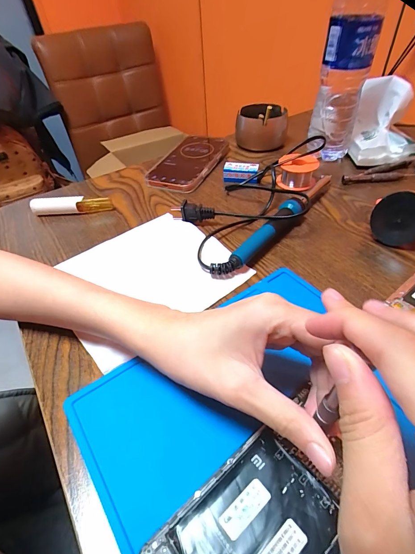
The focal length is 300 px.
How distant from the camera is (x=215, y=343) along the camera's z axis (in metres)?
0.163

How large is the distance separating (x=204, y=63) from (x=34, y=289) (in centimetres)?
167.2

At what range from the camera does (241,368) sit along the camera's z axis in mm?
156

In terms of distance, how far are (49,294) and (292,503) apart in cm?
21.0

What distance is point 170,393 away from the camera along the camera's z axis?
216 millimetres

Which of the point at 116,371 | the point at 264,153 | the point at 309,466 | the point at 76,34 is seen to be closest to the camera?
the point at 309,466

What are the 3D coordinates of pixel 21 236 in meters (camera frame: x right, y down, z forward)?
(-0.232, -0.049, 0.375)

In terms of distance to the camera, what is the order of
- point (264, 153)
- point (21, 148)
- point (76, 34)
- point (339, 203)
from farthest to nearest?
point (76, 34) → point (21, 148) → point (264, 153) → point (339, 203)

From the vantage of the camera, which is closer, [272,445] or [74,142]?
[272,445]

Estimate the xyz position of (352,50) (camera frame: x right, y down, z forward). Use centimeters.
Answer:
(17.7, -27.5, 37.1)

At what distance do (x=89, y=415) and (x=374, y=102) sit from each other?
1.856 ft

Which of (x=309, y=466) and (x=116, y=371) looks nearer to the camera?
(x=309, y=466)

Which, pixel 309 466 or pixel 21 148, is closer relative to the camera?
pixel 309 466

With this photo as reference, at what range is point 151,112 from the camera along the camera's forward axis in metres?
1.213

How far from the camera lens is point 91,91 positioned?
107.0cm

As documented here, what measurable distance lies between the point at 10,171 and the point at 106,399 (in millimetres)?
876

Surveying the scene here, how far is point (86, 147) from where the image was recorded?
1161 millimetres

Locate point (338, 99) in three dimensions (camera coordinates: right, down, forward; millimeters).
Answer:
(181, -245, 418)

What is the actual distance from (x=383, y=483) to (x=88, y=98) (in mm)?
1296

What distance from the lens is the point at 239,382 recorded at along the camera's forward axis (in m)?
0.152

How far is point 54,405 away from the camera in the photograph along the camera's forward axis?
21.6 centimetres

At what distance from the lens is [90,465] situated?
0.187 m

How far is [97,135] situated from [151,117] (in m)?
0.234
